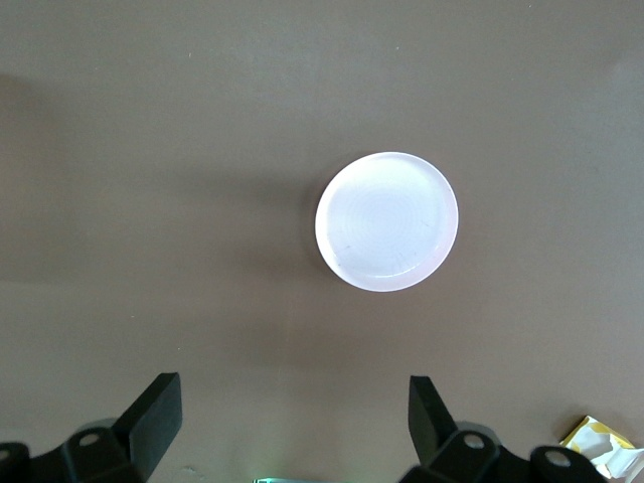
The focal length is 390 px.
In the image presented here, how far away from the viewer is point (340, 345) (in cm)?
56.8

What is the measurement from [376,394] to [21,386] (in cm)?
52.2

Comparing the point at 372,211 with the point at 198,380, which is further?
the point at 198,380

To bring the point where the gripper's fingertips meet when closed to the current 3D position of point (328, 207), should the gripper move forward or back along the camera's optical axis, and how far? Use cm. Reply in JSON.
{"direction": "forward", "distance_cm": 33.2}

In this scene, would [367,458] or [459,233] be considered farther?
[367,458]

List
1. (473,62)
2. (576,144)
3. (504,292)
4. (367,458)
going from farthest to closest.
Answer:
(367,458) > (504,292) > (576,144) > (473,62)

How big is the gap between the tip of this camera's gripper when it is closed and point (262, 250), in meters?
0.36

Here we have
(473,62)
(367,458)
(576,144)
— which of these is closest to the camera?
(473,62)

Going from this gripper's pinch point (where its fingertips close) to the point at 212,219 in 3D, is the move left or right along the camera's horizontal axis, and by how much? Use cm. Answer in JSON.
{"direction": "left", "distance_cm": 13.3}

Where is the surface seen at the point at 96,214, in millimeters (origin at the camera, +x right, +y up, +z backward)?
(-290, 36, -491)

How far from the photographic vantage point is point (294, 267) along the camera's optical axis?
0.53 m

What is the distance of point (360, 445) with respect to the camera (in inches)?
24.64

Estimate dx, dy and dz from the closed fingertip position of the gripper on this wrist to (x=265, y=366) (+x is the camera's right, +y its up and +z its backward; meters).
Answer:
(-0.077, -0.122, -0.408)

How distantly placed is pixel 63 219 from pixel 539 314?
0.67 metres

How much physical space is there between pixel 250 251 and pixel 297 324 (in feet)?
0.41

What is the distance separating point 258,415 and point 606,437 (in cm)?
56.0

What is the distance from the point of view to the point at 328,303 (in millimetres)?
546

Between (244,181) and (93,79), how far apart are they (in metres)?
0.20

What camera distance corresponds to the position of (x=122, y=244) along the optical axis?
0.51 m

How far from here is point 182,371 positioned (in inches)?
22.32

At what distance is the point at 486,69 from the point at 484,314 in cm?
33.0

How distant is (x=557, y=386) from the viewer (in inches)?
24.07

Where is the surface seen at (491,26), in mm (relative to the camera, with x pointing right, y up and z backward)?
(195, 252, -450)

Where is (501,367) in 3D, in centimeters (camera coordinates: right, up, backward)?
(27.2, -19.2, -59.5)

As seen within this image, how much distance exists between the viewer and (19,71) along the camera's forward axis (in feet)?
1.44

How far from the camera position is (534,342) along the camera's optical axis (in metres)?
0.58
